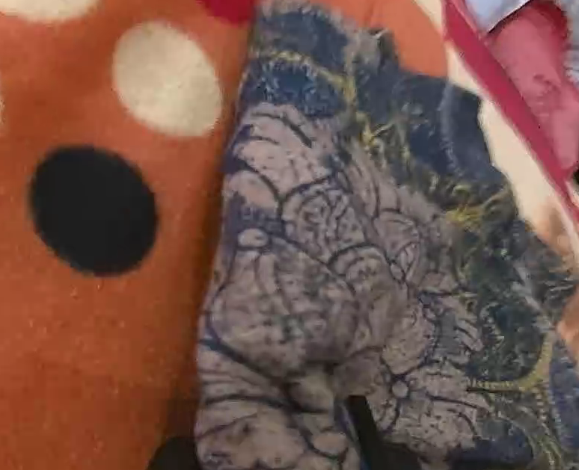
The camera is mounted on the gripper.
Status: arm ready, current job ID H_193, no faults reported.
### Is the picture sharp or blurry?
Somewhat blurry

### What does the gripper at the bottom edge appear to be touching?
The blue and greyish floral cloth

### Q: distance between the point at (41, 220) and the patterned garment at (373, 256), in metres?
As the crow flies, the point at (41, 220) to the patterned garment at (373, 256) is 0.085 m.

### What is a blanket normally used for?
Keeping warm

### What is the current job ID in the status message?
H_193

